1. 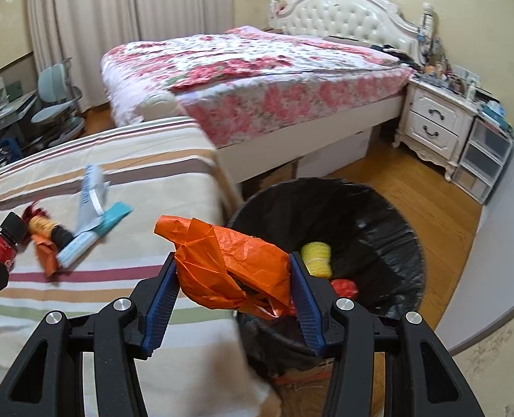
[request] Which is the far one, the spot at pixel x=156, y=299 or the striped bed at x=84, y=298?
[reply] the striped bed at x=84, y=298
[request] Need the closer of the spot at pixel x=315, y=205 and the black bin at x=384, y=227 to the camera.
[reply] the black bin at x=384, y=227
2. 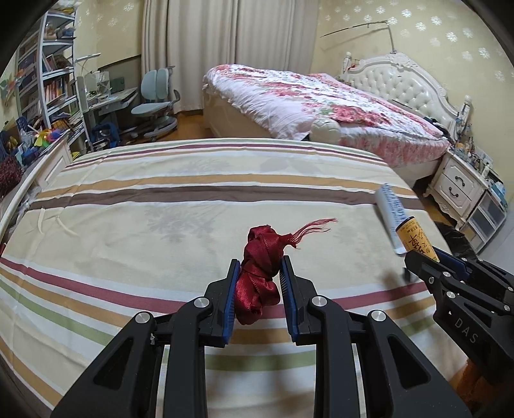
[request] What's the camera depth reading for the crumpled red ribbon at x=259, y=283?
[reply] approx. 10cm
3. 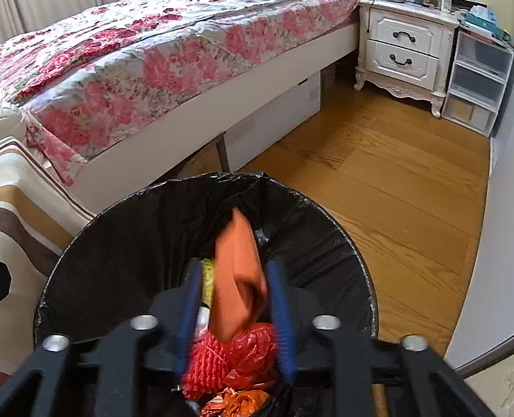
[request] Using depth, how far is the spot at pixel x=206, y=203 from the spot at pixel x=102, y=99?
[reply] approx. 44cm
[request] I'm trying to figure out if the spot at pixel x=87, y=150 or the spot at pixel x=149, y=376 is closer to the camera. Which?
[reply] the spot at pixel x=149, y=376
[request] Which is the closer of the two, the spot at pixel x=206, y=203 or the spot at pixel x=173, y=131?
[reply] the spot at pixel x=206, y=203
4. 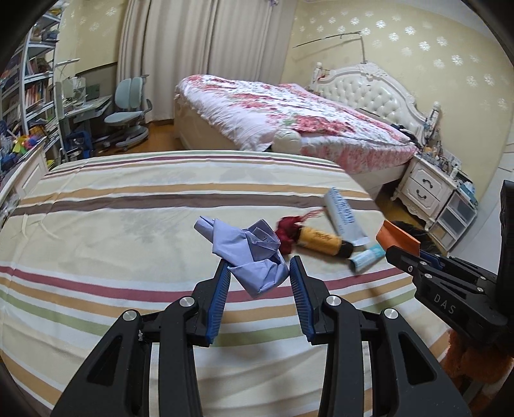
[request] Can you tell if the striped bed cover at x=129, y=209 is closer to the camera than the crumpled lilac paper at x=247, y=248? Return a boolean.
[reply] false
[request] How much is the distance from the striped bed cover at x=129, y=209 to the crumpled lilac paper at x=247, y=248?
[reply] approx. 21cm
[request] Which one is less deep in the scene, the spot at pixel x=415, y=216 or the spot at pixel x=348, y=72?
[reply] the spot at pixel x=415, y=216
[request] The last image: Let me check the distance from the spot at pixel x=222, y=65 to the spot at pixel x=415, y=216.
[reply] approx. 300cm
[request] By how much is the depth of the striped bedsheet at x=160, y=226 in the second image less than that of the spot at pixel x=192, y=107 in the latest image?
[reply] 86cm
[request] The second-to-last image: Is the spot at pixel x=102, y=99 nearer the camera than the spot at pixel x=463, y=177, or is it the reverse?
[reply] the spot at pixel x=102, y=99
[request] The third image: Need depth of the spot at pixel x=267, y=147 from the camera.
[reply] approx. 121cm
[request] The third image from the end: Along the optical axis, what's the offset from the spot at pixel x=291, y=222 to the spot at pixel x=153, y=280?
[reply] approx. -6cm
